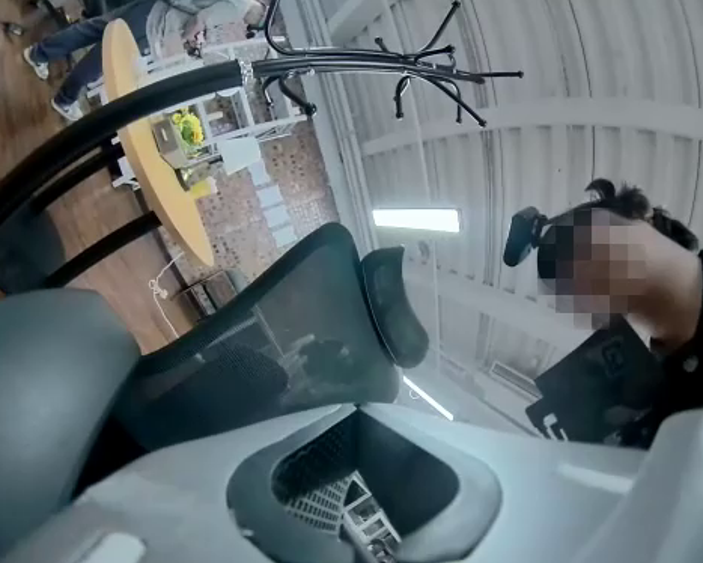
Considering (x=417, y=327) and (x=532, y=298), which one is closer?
(x=417, y=327)

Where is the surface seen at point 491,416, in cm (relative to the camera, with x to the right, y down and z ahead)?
(176.9, 168.9, 235.0)

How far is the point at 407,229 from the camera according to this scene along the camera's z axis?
214.1 centimetres

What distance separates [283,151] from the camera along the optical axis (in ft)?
7.879

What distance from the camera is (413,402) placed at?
353.2 cm

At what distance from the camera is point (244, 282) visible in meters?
2.410

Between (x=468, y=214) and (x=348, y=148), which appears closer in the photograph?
(x=468, y=214)

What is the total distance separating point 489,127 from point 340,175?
6.113 ft

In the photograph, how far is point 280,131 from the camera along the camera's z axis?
7.440 feet

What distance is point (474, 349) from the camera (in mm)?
2668

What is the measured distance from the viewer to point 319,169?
8.791 feet

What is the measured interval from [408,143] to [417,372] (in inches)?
126.89

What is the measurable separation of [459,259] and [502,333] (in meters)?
0.952

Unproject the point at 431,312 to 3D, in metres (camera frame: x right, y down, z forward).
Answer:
(1.032, 0.398, 2.839)

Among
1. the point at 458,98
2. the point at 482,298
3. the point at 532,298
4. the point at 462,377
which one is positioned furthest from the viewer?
the point at 462,377

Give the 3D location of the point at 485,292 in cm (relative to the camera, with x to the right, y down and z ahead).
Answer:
(139.6, 11.4, 217.8)

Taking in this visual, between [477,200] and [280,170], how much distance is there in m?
2.130

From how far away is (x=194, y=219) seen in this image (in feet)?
2.517

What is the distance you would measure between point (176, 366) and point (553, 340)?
2.418m

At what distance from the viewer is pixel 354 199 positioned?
2832 millimetres

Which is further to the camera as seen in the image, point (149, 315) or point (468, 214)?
point (468, 214)

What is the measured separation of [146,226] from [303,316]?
76.5 centimetres

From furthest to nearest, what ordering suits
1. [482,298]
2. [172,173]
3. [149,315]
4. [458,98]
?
1. [482,298]
2. [149,315]
3. [172,173]
4. [458,98]
